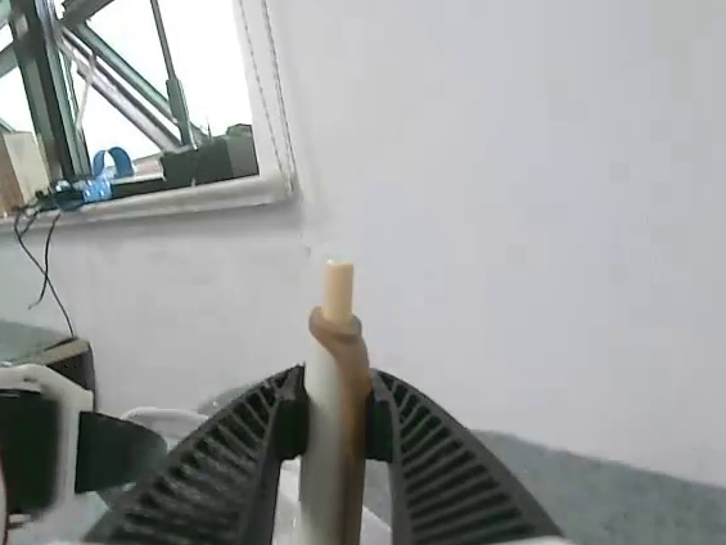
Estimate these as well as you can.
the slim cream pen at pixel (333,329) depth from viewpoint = 122 mm.
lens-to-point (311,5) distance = 559 mm.
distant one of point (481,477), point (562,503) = Point (562,503).
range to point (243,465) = 98 mm.
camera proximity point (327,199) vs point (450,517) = Point (450,517).
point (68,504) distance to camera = 170 mm.
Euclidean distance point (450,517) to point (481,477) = 11 mm.
